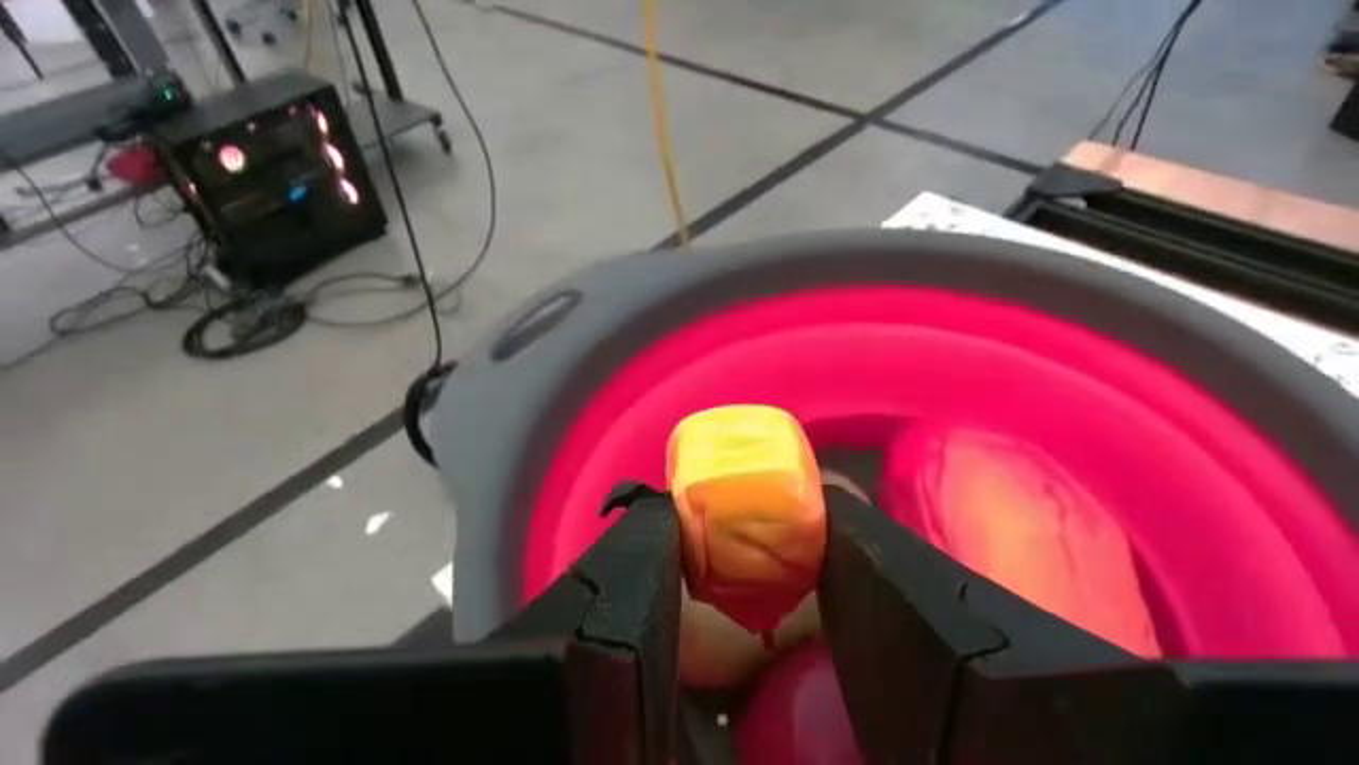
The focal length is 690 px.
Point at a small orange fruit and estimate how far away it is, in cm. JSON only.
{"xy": [742, 500], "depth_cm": 9.4}
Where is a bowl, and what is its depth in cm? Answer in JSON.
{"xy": [1020, 364], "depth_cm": 20.8}
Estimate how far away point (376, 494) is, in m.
1.527
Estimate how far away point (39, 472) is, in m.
1.633
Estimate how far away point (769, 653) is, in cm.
16.4
